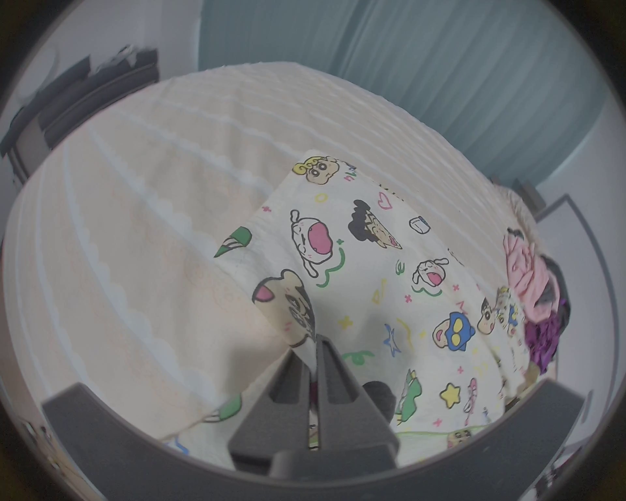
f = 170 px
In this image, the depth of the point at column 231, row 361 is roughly 0.086 m.
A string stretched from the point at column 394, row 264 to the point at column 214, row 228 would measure 0.157 m.
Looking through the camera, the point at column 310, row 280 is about 0.121 m away.
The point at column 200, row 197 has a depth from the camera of 0.130 m.
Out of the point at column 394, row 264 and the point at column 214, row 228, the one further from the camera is the point at column 394, row 264.
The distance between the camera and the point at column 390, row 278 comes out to 0.137 m.
